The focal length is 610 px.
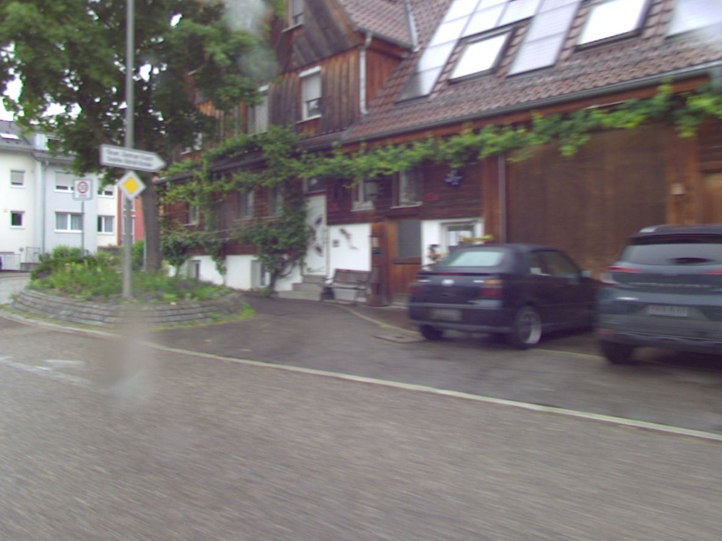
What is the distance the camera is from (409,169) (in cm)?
1301

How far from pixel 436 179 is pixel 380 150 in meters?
1.37

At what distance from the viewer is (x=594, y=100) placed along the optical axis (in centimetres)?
1050

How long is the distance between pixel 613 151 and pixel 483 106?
2540 mm

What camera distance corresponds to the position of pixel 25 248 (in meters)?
40.9

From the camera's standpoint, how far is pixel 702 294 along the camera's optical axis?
6067mm

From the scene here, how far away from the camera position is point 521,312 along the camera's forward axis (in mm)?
8011

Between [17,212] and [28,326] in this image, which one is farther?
[17,212]

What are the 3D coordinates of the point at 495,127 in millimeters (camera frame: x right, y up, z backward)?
(2582, 2705, -11848)

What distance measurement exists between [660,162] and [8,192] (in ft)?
137

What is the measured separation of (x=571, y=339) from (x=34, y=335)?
8.55 m

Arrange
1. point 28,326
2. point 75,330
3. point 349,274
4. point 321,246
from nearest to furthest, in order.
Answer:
1. point 75,330
2. point 28,326
3. point 349,274
4. point 321,246

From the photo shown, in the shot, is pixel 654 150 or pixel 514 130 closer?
pixel 654 150

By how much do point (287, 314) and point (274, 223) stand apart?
461cm

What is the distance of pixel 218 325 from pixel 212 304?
2.35 feet

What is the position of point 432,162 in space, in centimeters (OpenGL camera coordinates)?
(152, 226, -1320)

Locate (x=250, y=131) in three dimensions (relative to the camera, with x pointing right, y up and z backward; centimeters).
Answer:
(-340, 414, -1821)

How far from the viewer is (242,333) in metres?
9.63

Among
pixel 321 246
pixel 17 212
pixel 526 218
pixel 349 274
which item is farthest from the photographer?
pixel 17 212

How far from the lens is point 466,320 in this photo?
317 inches

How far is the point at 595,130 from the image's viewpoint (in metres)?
11.1

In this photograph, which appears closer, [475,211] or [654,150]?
[654,150]

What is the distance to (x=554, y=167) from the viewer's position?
459 inches
